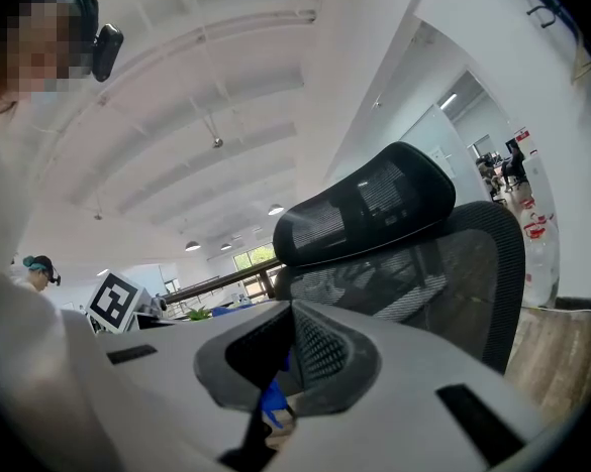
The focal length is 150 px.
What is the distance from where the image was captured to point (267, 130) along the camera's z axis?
9.864 ft

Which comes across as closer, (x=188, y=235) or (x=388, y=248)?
(x=388, y=248)

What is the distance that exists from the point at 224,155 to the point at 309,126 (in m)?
2.100

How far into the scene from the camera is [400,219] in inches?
8.42

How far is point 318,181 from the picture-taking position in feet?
11.783

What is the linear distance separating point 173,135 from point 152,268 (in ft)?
17.537

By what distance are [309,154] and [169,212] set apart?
465.6 centimetres

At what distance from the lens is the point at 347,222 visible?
11.45 inches

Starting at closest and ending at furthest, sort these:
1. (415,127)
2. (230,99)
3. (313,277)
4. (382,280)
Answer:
(382,280) → (313,277) → (230,99) → (415,127)

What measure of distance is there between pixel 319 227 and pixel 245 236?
6242mm

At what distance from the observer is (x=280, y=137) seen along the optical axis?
3.344 meters

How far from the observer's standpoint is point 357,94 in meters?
1.222

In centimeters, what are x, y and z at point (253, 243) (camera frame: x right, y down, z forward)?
(-178.8, 32.9, 634.0)

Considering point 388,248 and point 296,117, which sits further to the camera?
point 296,117

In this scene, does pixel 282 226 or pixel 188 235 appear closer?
pixel 282 226

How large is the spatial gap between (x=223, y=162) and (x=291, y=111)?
2.056m

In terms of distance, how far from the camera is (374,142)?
127.42 inches

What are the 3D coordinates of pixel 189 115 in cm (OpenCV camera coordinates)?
(-175.9, -198.4, 180.0)

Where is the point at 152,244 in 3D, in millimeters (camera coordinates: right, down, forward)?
(-5154, 374, 4314)

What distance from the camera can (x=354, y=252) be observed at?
0.283m

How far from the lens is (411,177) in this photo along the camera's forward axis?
7.01 inches

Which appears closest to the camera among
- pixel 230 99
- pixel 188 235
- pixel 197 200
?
pixel 230 99

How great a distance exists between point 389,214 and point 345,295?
0.594ft
